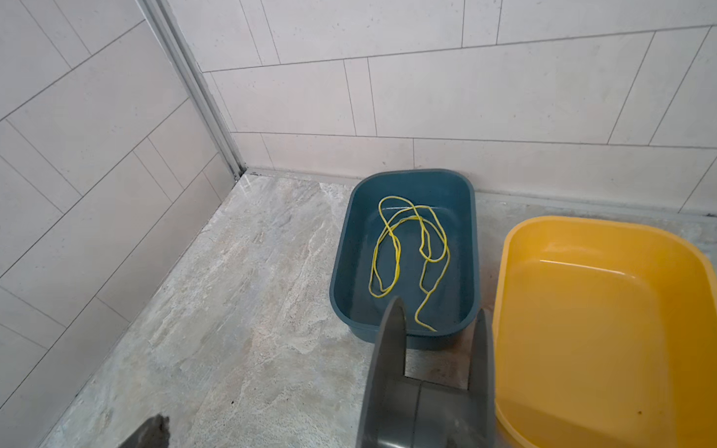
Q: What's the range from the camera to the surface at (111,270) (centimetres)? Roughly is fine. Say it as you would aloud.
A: Fifty-one centimetres
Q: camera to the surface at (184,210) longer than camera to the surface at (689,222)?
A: Yes
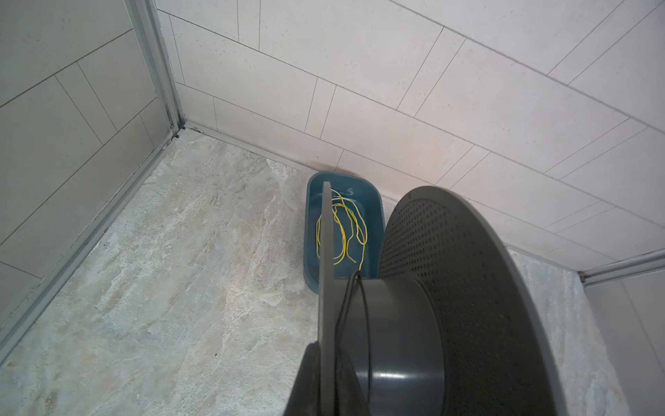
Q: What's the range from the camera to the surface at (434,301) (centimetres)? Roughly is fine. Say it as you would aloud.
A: Thirteen centimetres
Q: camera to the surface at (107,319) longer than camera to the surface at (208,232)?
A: No
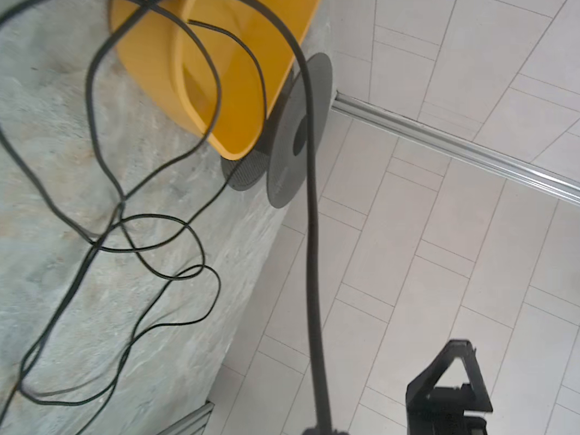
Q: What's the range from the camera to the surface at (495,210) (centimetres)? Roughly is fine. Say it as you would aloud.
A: Eighty-one centimetres
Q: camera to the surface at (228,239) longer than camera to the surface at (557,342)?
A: No
